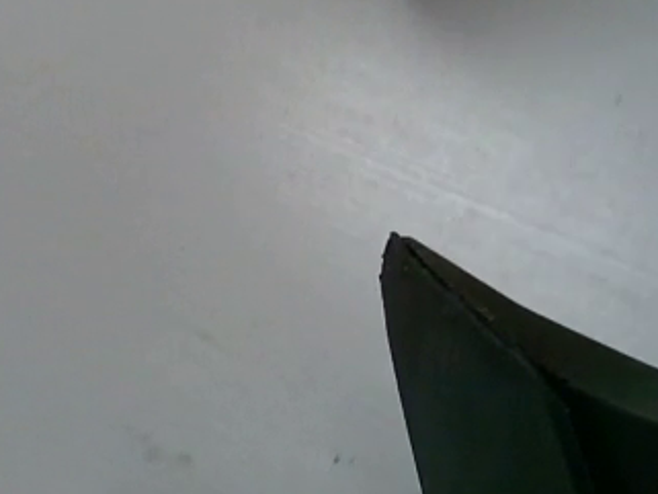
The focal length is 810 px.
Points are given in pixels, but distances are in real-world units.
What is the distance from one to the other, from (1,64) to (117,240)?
0.123 m

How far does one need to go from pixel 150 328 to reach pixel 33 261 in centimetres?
7.1

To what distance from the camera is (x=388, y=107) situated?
360mm

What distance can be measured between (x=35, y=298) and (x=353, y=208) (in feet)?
0.520

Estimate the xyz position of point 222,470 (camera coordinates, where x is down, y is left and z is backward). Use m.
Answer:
(0.094, 0.046, -0.349)

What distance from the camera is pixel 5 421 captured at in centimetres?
37.0

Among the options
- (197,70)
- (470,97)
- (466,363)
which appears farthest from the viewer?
(197,70)

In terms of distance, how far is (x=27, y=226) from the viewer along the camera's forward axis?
0.383m

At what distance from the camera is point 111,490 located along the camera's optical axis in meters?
0.356

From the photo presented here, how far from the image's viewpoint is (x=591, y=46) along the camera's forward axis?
0.349 meters

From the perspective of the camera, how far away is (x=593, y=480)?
0.260ft

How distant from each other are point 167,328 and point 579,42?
0.217 metres

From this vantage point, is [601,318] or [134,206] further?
[134,206]

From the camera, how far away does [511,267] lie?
1.119ft

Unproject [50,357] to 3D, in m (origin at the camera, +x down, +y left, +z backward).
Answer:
(0.053, 0.131, -0.370)

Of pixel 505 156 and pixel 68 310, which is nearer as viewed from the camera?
pixel 505 156

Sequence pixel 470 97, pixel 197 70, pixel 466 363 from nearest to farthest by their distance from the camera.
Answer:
pixel 466 363 < pixel 470 97 < pixel 197 70

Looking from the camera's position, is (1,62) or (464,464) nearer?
(464,464)

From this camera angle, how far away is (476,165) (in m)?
0.350

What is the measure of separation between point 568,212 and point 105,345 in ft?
0.684

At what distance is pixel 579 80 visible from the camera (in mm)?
348

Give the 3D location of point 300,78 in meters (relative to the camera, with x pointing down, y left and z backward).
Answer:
(-0.078, 0.013, -0.370)

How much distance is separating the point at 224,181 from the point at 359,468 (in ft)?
0.446
